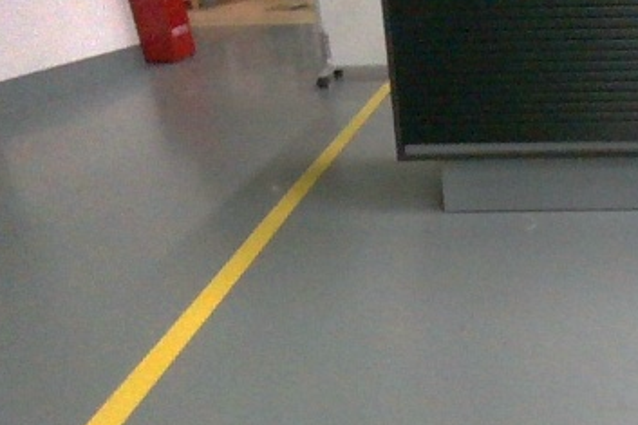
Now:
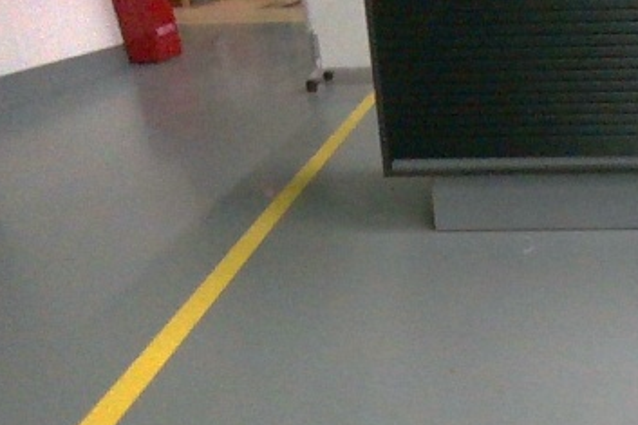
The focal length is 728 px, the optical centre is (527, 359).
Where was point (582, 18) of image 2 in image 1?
[582, 14]
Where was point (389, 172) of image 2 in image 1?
[402, 157]
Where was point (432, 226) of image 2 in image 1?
[442, 209]
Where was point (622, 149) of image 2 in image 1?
[619, 134]
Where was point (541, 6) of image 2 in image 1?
[544, 3]
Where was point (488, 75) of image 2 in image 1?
[496, 66]
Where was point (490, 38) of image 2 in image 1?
[497, 33]
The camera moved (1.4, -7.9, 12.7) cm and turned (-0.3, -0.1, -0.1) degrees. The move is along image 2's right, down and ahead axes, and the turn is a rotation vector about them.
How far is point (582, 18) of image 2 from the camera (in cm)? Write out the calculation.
Same point in image 1: (582, 14)
Lens distortion: small
Corrected for the turn = (582, 14) rotated by (0.3, 0.1, 0.1) degrees = (584, 9)
Shift in y = 9 − 18 = -9 px, too small to triangulate
Depth ≈ 141.1 cm
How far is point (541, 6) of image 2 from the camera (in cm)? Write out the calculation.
Same point in image 1: (544, 3)
Lens distortion: small
Corrected for the turn = (544, 3) rotated by (0.3, 0.1, 0.1) degrees = (546, -2)
Shift in y = -2 − 6 = -8 px, too small to triangulate
Depth ≈ 140.1 cm
